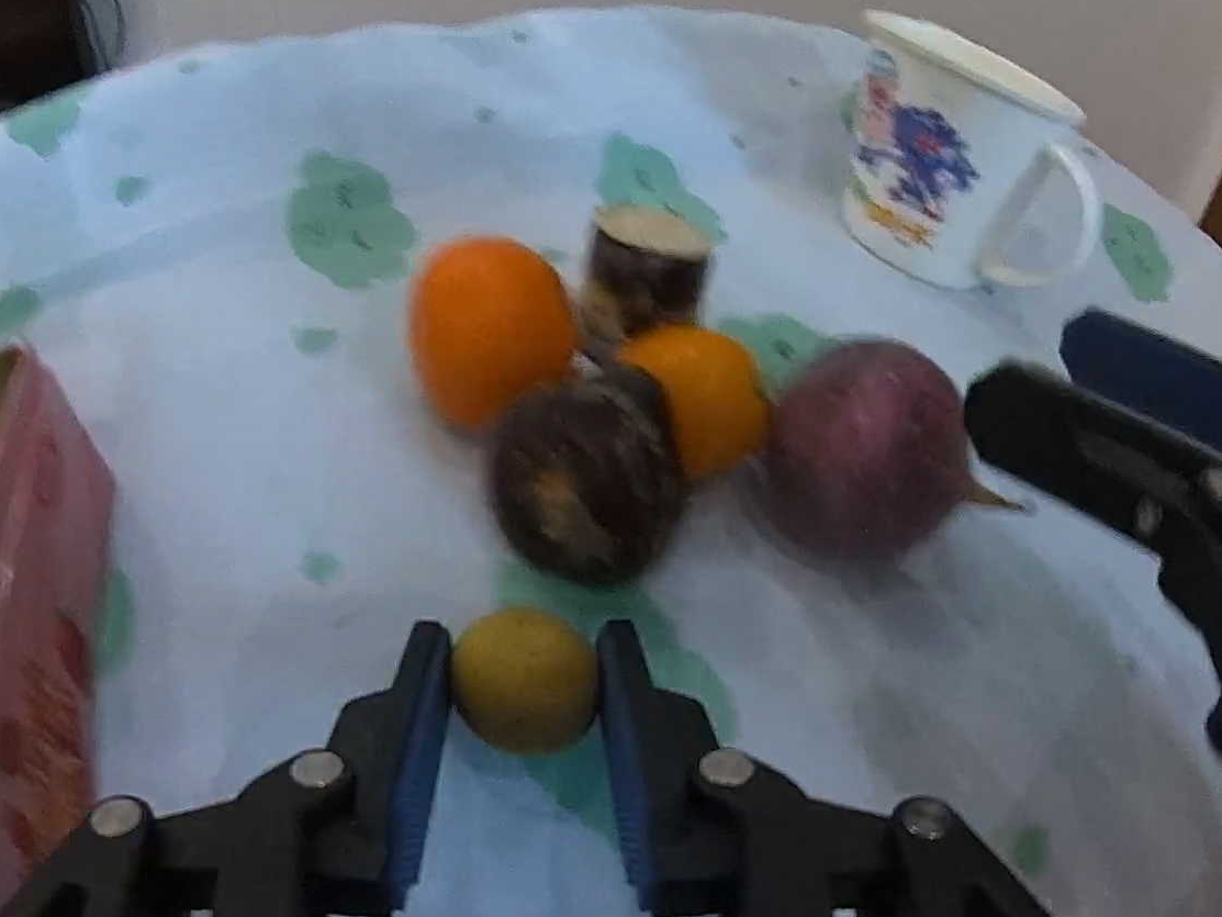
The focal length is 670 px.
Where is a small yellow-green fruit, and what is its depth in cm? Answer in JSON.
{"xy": [525, 682], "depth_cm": 10.4}
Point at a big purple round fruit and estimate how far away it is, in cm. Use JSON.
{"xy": [866, 448], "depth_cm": 11.9}
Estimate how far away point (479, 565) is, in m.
0.146
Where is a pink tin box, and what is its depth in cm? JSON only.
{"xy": [27, 555], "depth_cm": 10.6}
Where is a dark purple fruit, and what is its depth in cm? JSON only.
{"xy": [583, 482], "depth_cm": 12.5}
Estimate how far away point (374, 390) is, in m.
0.179
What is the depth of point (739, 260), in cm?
22.9
